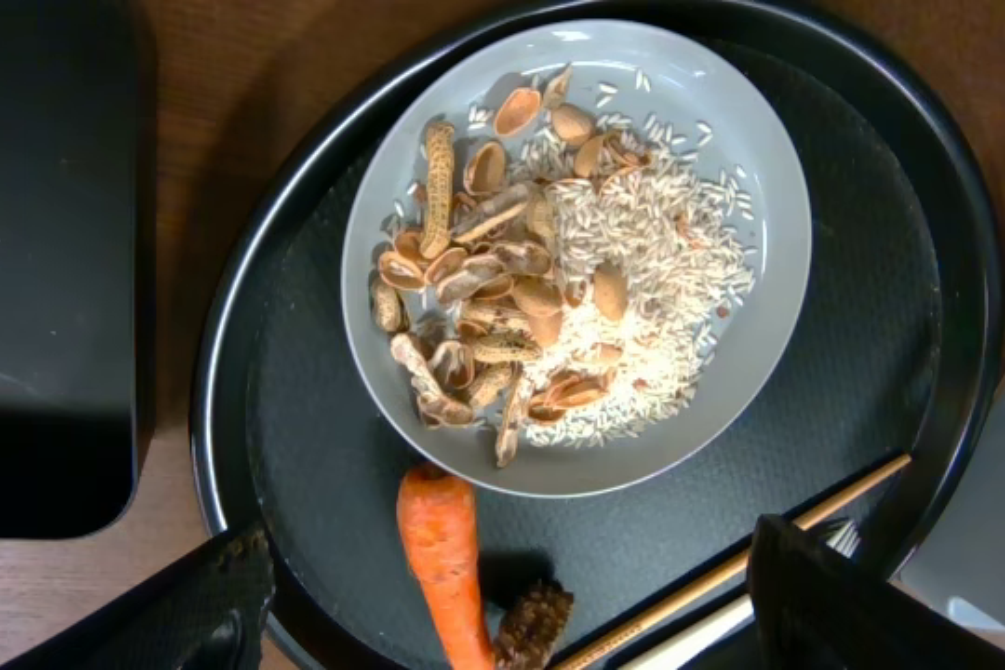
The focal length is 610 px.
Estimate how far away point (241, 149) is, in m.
0.21
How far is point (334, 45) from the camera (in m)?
0.21
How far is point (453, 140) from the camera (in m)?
0.22
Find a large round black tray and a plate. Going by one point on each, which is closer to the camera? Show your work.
Large round black tray: pixel (879, 388), depth: about 30.1 cm
Plate: pixel (702, 95), depth: about 22.4 cm
Comparison: 22.4 < 30.1
Answer: plate
